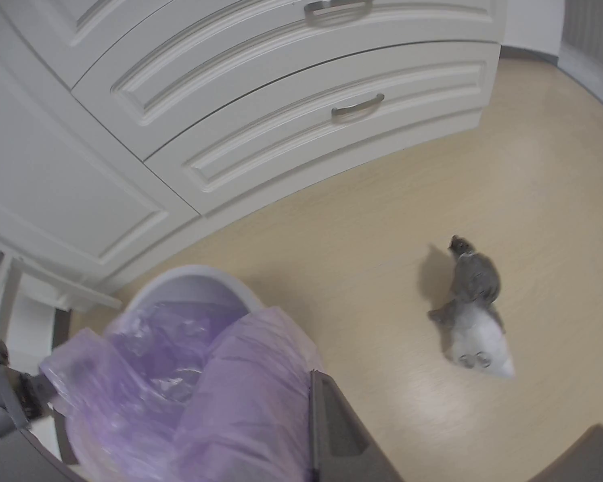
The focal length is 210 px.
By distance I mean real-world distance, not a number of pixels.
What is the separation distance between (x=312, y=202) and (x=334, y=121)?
0.610 feet

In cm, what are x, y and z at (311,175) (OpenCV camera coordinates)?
(2.3, -15.6, 48.9)

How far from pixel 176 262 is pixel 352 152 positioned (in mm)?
541

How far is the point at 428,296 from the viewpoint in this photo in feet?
1.05

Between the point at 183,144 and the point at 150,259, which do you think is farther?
the point at 150,259

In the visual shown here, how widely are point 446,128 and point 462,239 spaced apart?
1.244 feet

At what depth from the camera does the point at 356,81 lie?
324 millimetres

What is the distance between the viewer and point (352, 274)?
38.2 cm

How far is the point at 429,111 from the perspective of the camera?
40.2 cm

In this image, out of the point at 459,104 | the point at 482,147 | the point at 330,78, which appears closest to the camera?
the point at 330,78

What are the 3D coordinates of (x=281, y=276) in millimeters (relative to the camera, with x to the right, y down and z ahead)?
(-40, 72, 423)

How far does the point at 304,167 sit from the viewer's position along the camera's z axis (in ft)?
1.53

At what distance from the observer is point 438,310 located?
0.974ft

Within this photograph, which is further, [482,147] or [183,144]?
[482,147]

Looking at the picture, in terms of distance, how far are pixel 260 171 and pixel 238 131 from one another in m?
0.10

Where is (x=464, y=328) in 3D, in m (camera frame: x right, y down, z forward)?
(0.235, 0.119, 0.235)

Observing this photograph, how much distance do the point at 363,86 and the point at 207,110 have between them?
27.3 centimetres

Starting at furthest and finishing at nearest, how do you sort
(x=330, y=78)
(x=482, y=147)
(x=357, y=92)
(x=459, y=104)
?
(x=482, y=147), (x=459, y=104), (x=357, y=92), (x=330, y=78)

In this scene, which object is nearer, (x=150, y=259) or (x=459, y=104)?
(x=459, y=104)

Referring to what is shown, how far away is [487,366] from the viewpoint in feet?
0.62

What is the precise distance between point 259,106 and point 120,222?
0.40m

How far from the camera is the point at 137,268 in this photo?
53.8 centimetres

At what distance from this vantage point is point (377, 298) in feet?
1.14
